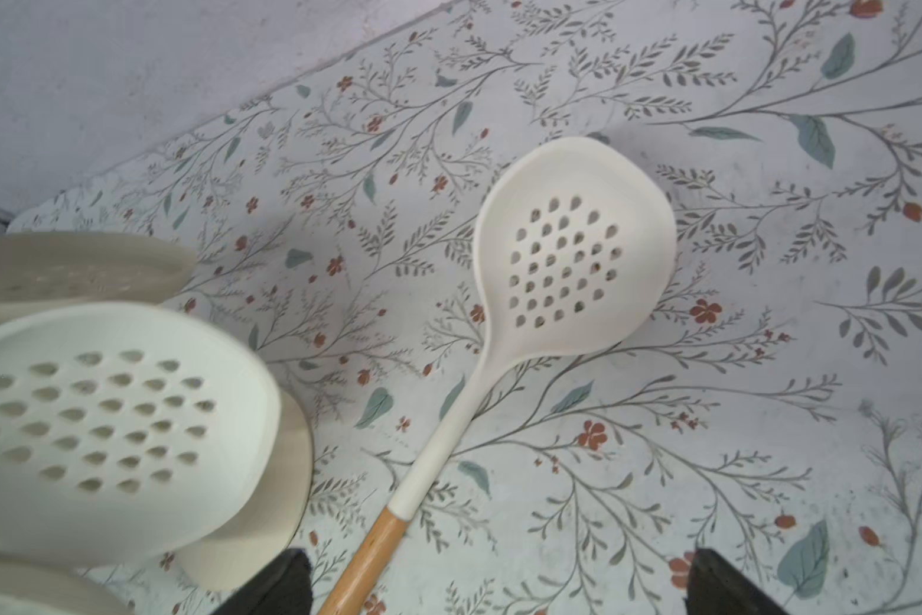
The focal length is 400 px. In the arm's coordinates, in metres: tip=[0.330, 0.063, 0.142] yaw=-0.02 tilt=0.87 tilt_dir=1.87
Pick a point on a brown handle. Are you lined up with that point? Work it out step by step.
Brown handle: pixel (344, 604)
Going straight down, the gripper lands at: (587, 534)
Gap right in the picture ≈ -0.144 m
Gap up in the picture ≈ -0.040 m
Picture right, in the arm's axes = (cos(yaw), sin(yaw)) = (cos(-0.02), sin(-0.02)) = (1.000, -0.020)
Picture up, in the arm's axes = (-sin(yaw), cos(yaw)) = (0.020, 1.000)
Move = gap right × picture right + gap up × picture up = -0.144 × (1.000, -0.020) + (-0.040) × (0.020, 1.000) = (-0.145, -0.037) m
Goal = tip + move = (0.330, 0.063) + (-0.145, -0.037) = (0.185, 0.026) m
Distance to move = √((-0.145)² + (-0.037)²) = 0.150 m
Lined up (within 0.02 m)? 0.150 ≥ 0.02, so no
